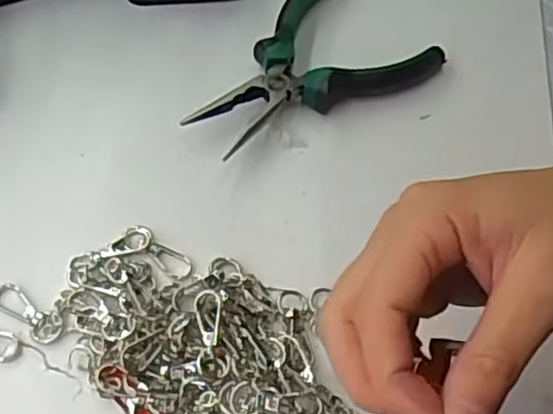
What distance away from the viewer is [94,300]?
0.31m

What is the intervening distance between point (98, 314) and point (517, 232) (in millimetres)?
182

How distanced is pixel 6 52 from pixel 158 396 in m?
0.23

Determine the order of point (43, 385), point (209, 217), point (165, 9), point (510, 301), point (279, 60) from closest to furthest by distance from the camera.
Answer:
point (510, 301) → point (43, 385) → point (209, 217) → point (279, 60) → point (165, 9)

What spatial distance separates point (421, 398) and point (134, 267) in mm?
169

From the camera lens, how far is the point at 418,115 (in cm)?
40.3

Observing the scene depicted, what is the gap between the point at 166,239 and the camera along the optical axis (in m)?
0.34

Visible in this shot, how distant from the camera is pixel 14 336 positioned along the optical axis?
305 mm

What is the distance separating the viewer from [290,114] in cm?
39.2

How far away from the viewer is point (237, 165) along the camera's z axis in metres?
0.37

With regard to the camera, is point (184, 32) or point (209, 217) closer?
point (209, 217)

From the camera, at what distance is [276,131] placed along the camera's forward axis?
385 millimetres

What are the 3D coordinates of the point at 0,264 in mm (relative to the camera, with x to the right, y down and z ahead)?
(-136, 28, 327)

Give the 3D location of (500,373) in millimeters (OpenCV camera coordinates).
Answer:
(67, 50, 203)

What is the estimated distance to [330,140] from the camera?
387 millimetres

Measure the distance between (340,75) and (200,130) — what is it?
8.5 cm

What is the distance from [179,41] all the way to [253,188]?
0.396 feet

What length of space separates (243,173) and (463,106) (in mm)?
142

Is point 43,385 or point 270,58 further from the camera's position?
point 270,58

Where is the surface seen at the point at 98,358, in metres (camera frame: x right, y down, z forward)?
(-0.080, 0.068, 0.297)

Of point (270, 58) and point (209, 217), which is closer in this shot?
point (209, 217)

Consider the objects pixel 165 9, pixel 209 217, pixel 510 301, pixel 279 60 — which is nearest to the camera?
pixel 510 301

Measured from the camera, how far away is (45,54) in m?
0.40
